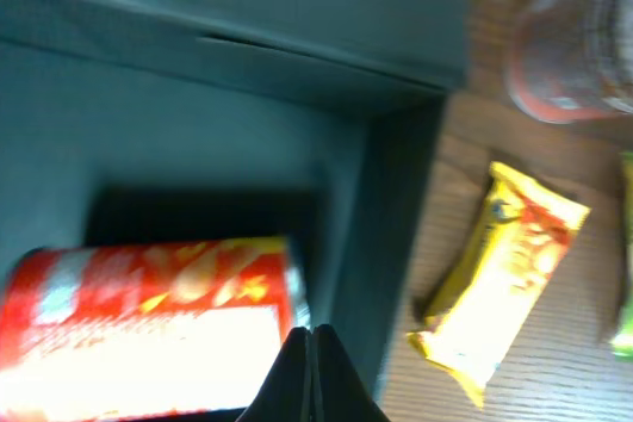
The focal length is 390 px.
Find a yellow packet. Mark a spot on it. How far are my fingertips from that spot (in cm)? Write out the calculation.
Where the fingertips would meet: at (305, 354), depth ≈ 9.5 cm
Yellow packet: at (531, 219), depth ≈ 18.8 cm
Forward = object depth − fingertip depth = 18.8 − 9.5 = 9.3 cm
Right of the fingertips ≈ 11.0 cm
Down from the fingertips ≈ -3.1 cm
Distance = √(forward² + right² + down²) = √(9.3² + 11.0² + (-3.1)²) = 14.7 cm
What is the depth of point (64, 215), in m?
0.18
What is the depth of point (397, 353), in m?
0.22
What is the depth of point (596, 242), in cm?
22.9
